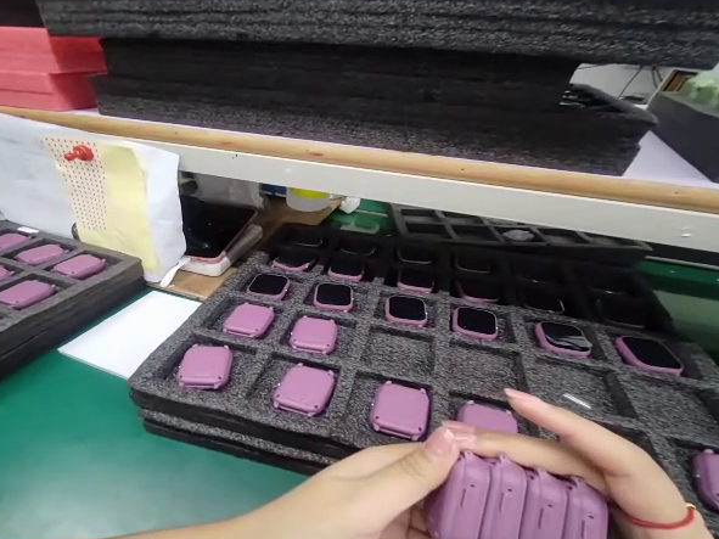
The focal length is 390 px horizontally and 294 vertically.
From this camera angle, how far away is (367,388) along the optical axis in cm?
29.5

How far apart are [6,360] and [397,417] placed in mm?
344

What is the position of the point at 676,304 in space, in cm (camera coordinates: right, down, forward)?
(59.4, 9.7, 85.9)

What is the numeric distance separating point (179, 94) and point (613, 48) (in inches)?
11.40

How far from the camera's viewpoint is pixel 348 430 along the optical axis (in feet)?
0.791

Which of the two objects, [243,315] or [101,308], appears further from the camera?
[101,308]

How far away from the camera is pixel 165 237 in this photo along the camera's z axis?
39.4 centimetres

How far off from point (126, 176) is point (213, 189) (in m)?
0.301

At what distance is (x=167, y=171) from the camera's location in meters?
0.342

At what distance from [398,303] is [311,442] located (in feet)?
0.635

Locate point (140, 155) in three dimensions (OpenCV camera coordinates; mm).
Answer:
(-204, -139, 342)

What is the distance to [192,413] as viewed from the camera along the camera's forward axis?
249 millimetres

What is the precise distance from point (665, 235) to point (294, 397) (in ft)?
0.943

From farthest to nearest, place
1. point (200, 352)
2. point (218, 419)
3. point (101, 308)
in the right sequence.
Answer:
point (101, 308), point (200, 352), point (218, 419)

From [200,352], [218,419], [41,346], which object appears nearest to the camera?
[218,419]

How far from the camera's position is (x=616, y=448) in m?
0.156

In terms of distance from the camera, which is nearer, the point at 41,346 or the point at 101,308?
the point at 41,346

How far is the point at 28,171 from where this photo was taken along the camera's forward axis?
15.43 inches

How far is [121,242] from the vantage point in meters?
0.415

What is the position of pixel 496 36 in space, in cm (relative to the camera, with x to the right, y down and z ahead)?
(6.8, -16.1, 23.3)

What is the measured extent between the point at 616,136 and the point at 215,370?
12.94 inches

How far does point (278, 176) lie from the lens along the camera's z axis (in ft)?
1.078

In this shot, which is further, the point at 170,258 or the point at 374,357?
the point at 170,258
